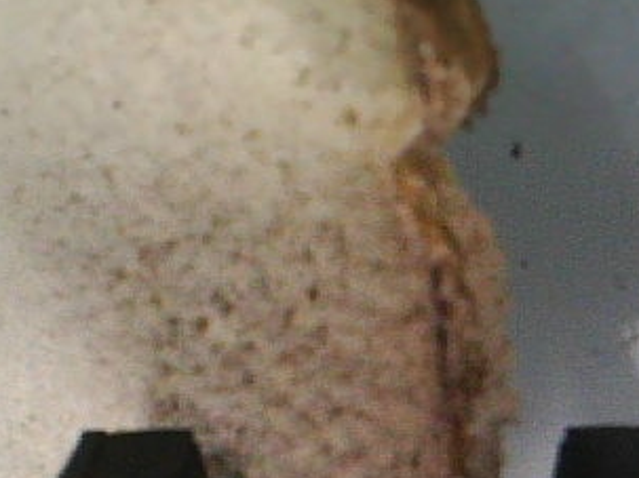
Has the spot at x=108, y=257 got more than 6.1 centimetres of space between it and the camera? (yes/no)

Yes

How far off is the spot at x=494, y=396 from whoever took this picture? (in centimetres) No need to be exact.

11 centimetres

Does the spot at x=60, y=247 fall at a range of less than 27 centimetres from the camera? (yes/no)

Yes

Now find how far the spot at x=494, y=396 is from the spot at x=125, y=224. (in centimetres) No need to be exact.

5 centimetres

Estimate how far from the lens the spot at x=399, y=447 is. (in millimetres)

114 millimetres

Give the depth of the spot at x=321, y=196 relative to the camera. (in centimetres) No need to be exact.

11 centimetres

